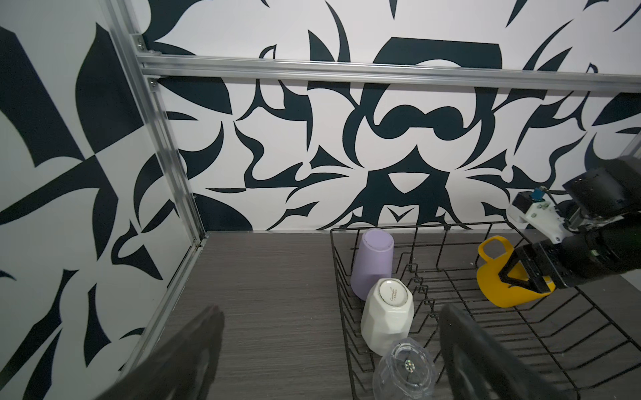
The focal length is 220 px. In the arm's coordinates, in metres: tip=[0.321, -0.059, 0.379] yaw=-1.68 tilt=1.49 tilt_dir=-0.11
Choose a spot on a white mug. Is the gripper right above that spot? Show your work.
White mug: at (388, 311)
Going straight down, the gripper lands: below the image
Error right in the image ≈ 0.103 m
Error up in the image ≈ 0.142 m
Image right, in the arm's axes = (cos(yaw), sin(yaw)) = (cos(-1.68), sin(-1.68)) = (-0.109, -0.994)
Image up, in the arm's axes = (-sin(yaw), cos(yaw)) = (0.994, -0.109)
Move = error right × image right + error up × image up = 0.103 × (-0.109, -0.994) + 0.142 × (0.994, -0.109) = (0.130, -0.118) m
Target = tip + move = (0.321, -0.059) + (0.130, -0.118) = (0.451, -0.177) m
Length of the move = √(0.130² + (-0.118)²) = 0.176 m
Lined up (within 0.02 m)? 0.176 ≥ 0.02, so no
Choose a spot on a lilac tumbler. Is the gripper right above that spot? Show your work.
Lilac tumbler: at (372, 261)
Going straight down, the gripper lands: below the image
Error right in the image ≈ 0.096 m
Error up in the image ≈ 0.236 m
Image right, in the arm's axes = (cos(yaw), sin(yaw)) = (cos(-1.68), sin(-1.68)) = (-0.109, -0.994)
Image up, in the arm's axes = (-sin(yaw), cos(yaw)) = (0.994, -0.109)
Move = error right × image right + error up × image up = 0.096 × (-0.109, -0.994) + 0.236 × (0.994, -0.109) = (0.224, -0.121) m
Target = tip + move = (0.321, -0.059) + (0.224, -0.121) = (0.545, -0.180) m
Length of the move = √(0.224² + (-0.121)²) = 0.255 m
Lined up (within 0.02 m)? 0.255 ≥ 0.02, so no
